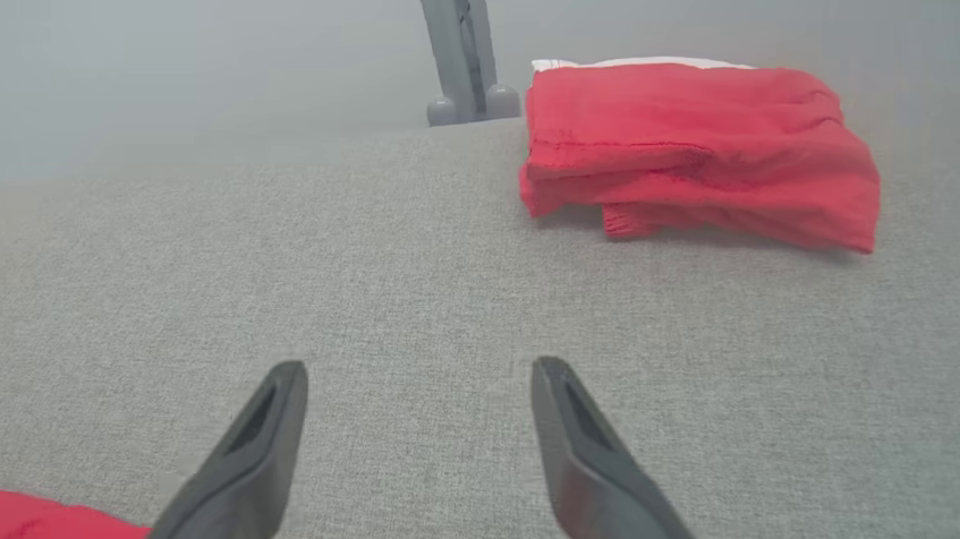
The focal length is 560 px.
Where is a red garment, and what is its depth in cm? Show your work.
Position in the image: (672, 143)
Edge pixels: (529, 140), (873, 164)
Size in pixels = sqrt((873 - 529)^2 + (164 - 140)^2) = 345 px
Physical size: about 14.6 cm
Distance from the camera = focal length * physical size / size in pixels = 560 * 14.6 / 345 = 23.7 cm
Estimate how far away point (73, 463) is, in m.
0.281
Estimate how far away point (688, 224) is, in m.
0.267
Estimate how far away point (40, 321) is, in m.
0.375
